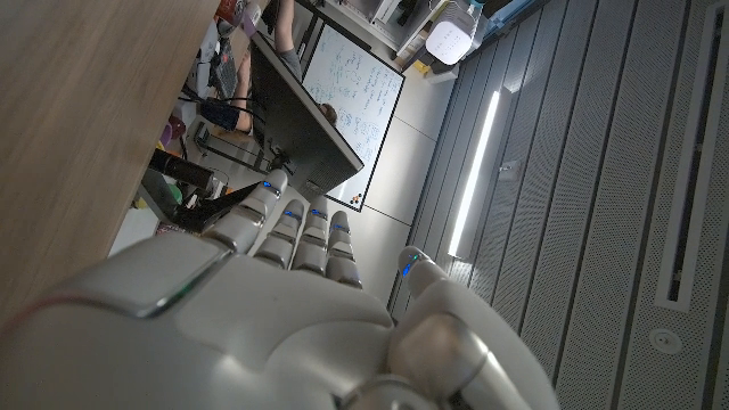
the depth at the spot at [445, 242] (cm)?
205.9 centimetres
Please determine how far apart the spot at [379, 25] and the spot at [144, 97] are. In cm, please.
240.9 centimetres
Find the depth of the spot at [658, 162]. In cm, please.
107.0 centimetres
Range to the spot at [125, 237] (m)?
0.680 metres
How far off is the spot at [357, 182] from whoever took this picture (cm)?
210.4 centimetres
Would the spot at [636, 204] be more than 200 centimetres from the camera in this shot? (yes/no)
No
